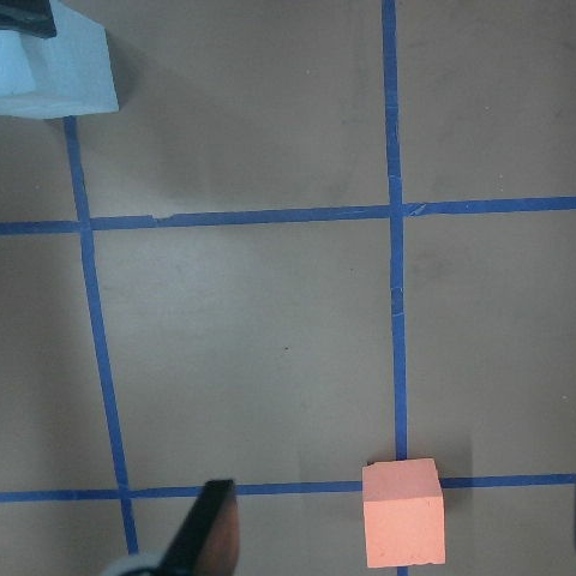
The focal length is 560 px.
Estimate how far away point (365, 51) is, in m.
0.411
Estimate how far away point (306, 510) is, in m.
0.497
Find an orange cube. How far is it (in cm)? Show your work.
Location: (400, 491)
Endpoints: (364, 515), (443, 510)
Apparent size = sqrt((443 - 364)^2 + (515 - 510)^2) = 79 px
Physical size: about 6.1 cm
Distance = focal length * physical size / apparent size = 560 * 6.1 / 79 = 43.2 cm
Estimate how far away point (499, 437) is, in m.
0.480
